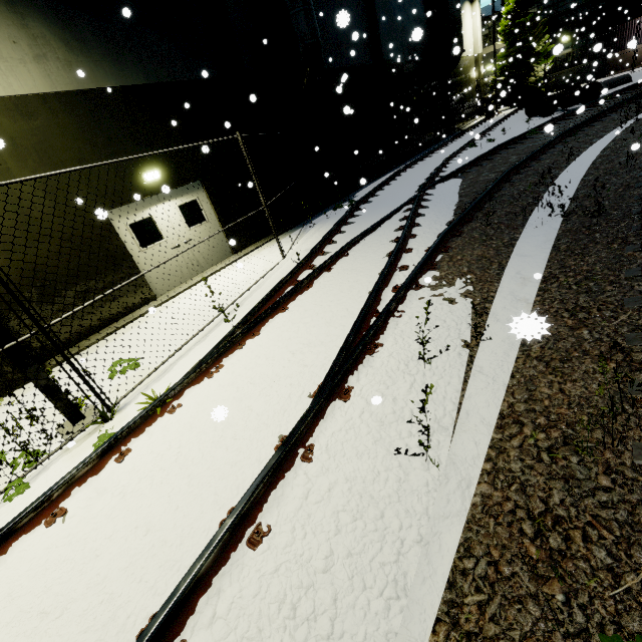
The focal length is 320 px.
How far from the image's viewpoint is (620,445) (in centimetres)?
216

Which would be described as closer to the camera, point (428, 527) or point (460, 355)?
point (428, 527)

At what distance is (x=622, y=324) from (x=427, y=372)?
1857 millimetres

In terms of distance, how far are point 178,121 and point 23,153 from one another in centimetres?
392

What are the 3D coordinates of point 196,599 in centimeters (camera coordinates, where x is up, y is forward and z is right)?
(-177, 204, -80)

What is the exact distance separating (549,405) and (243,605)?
2660 mm

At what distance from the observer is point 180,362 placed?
518 centimetres

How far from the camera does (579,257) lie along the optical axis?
4418 millimetres

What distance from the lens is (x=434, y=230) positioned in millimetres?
6734

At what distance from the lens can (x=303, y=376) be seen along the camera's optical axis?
377cm

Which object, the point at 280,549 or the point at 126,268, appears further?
the point at 126,268

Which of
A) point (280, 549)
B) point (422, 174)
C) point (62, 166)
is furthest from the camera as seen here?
point (422, 174)

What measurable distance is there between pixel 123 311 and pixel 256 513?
25.8ft

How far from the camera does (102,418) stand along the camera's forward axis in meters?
4.25

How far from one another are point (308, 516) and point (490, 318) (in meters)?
3.09

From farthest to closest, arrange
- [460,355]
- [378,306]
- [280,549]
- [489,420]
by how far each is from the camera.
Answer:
[378,306] → [460,355] → [489,420] → [280,549]

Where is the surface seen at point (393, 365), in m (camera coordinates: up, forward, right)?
(-0.48, 3.48, 0.79)

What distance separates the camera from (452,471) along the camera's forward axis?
248 cm

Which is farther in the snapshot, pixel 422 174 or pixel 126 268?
pixel 422 174

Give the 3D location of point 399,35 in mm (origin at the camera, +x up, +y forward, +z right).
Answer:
(16559, 18625, 4569)

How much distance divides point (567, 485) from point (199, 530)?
8.63 feet

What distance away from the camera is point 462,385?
10.3 ft

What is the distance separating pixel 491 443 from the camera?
2.56 meters
